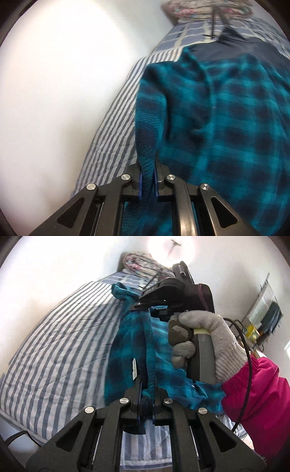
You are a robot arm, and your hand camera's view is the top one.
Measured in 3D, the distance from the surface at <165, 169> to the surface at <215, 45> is thirty-eight centimetres.
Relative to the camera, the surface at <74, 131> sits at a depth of thirty-three centimetres.
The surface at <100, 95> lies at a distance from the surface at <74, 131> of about sixteen centimetres.
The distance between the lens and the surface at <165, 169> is nine centimetres.
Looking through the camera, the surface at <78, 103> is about thirty-two centimetres away.
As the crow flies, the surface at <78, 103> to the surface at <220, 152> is forty centimetres.
